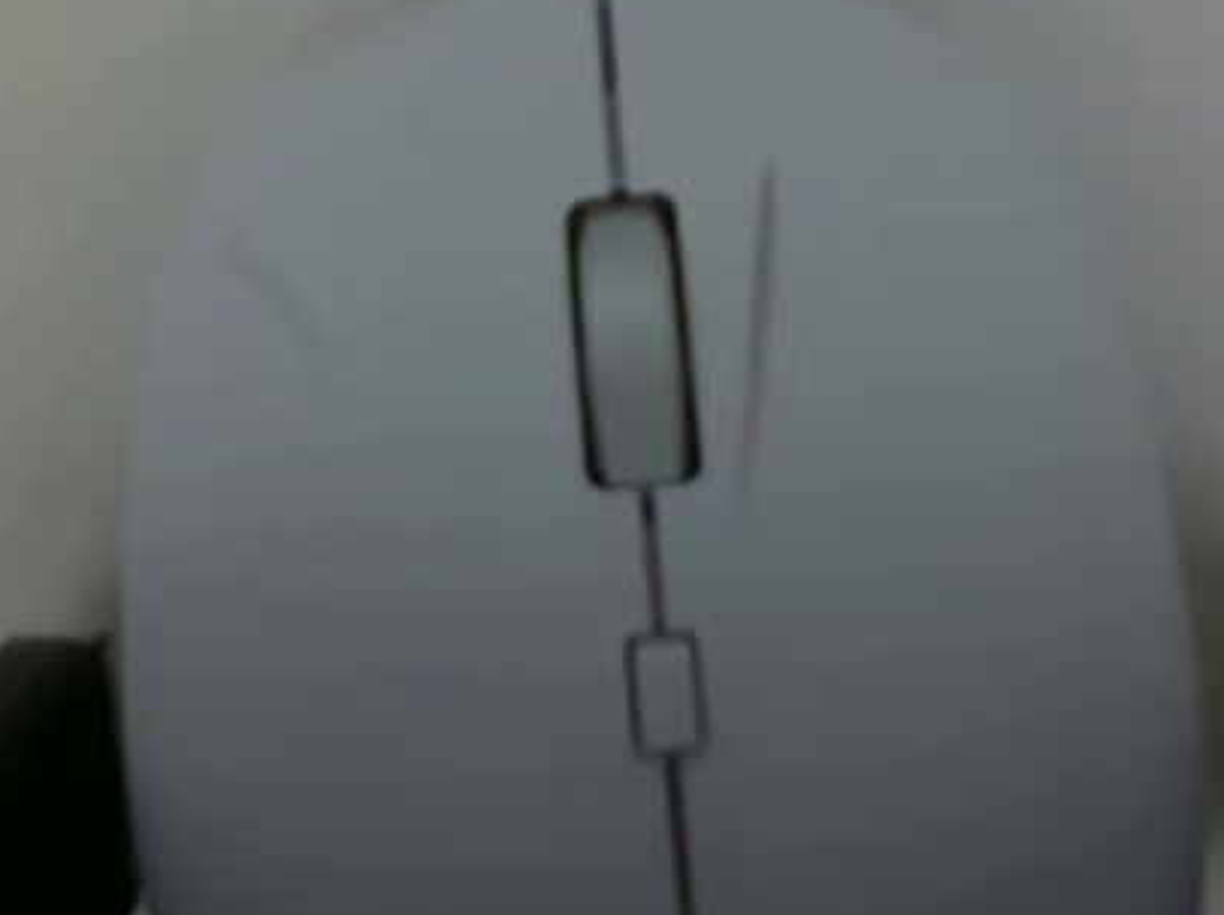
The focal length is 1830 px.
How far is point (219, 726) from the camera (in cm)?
9.6
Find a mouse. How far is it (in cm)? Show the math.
Pixel: (651, 551)
Edges: (131, 449), (1155, 449)
Apparent size = 1155 − 131 = 1024 px
True size ≈ 5.5 cm
Distance = focal length × true size ÷ apparent size = 1830 × 5.5 ÷ 1024 = 9.8 cm
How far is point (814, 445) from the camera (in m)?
0.097
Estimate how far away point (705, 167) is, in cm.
10.0
